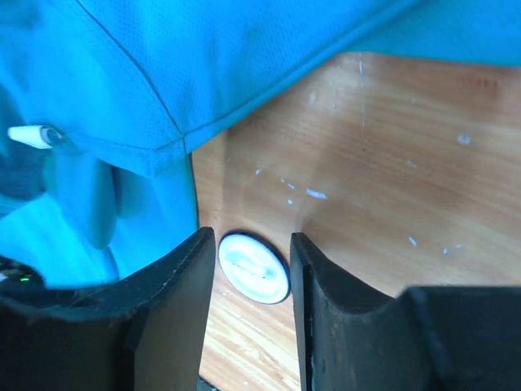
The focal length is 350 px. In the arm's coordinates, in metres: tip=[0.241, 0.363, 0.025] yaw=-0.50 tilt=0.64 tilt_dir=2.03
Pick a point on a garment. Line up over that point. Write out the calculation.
Garment: pixel (137, 73)
Spot straight below the gripper: (264, 223)
Gap right in the image ≈ -0.037 m
Gap up in the image ≈ 0.066 m
Image right, in the arm's axes = (cos(yaw), sin(yaw)) = (cos(-0.50), sin(-0.50)) = (0.878, -0.479)
Image up, in the arm's axes = (-sin(yaw), cos(yaw)) = (0.479, 0.878)
Move = gap right × image right + gap up × image up = -0.037 × (0.878, -0.479) + 0.066 × (0.479, 0.878) = (-0.001, 0.076) m
Target = tip + move = (0.241, 0.363) + (-0.001, 0.076) = (0.240, 0.439) m
Distance to move = √((-0.001)² + 0.076²) = 0.076 m
Lined up before the move (within 0.02 m)? 0.076 ≥ 0.02, so no
